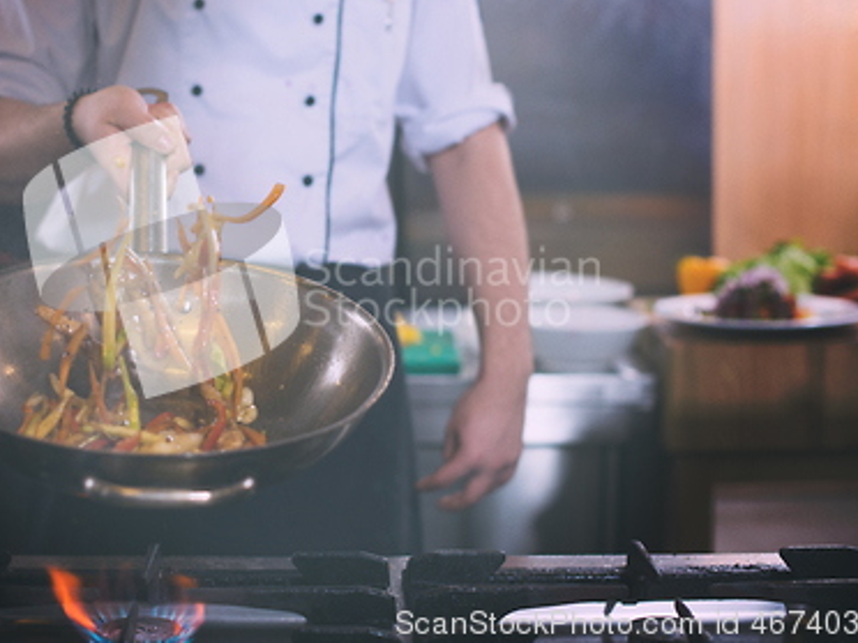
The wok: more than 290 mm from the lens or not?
Yep.
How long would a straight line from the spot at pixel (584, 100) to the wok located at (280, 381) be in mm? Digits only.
1008
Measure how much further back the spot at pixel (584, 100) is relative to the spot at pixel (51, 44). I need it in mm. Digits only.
666
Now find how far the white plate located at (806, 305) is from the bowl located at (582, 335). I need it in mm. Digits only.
352
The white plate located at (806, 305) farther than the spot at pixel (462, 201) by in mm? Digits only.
298
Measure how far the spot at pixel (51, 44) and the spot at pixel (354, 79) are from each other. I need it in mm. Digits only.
288
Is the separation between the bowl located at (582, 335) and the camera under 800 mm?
Nope.
